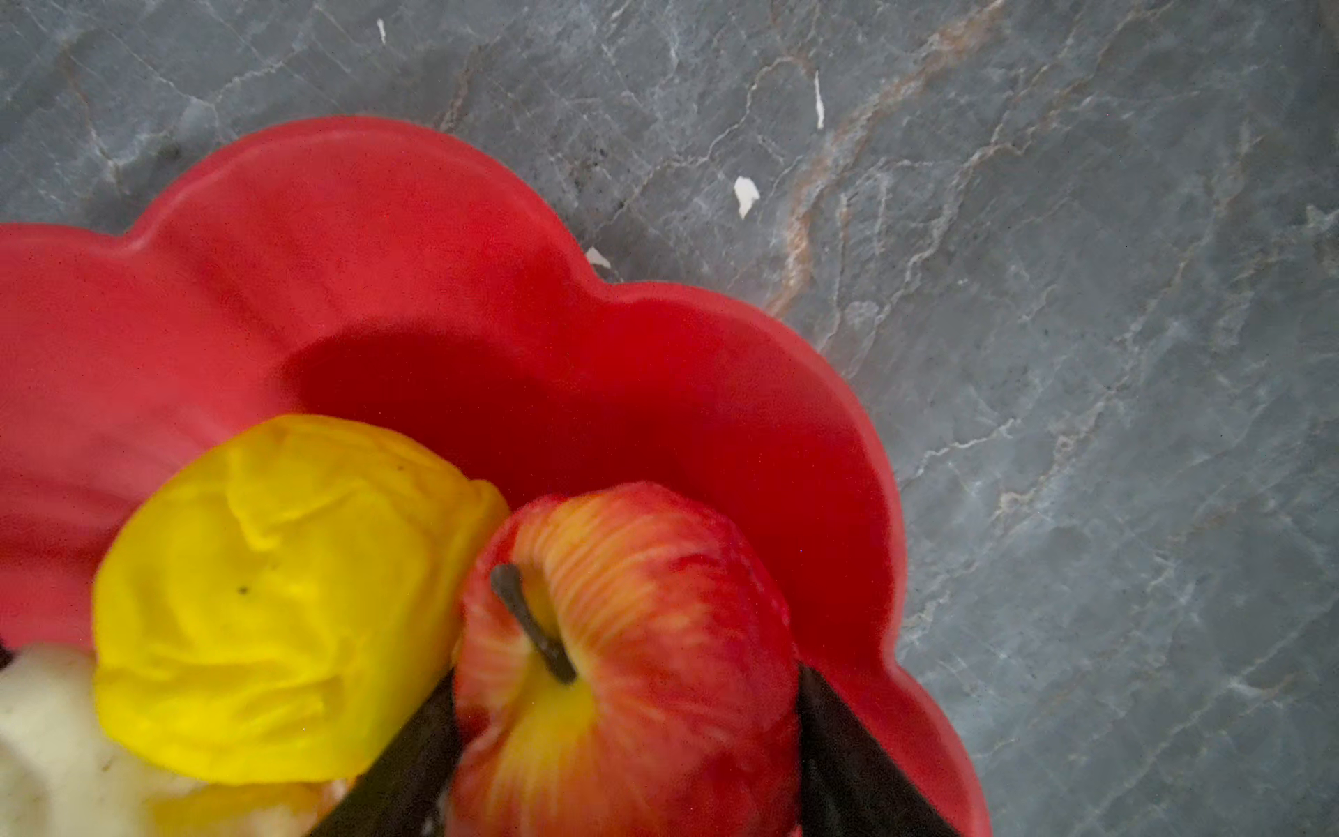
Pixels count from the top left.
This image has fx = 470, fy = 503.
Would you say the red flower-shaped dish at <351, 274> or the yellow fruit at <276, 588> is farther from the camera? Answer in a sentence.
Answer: Checking the red flower-shaped dish at <351, 274> against the yellow fruit at <276, 588>, the farther from the camera turns out to be the red flower-shaped dish.
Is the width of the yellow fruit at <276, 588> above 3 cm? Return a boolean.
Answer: true
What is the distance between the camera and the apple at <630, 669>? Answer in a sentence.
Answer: The apple at <630, 669> appears at a camera distance of 7.0 cm.
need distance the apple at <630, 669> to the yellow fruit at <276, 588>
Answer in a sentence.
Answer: The real-world distance between the apple at <630, 669> and the yellow fruit at <276, 588> is approximately 6.1 cm.
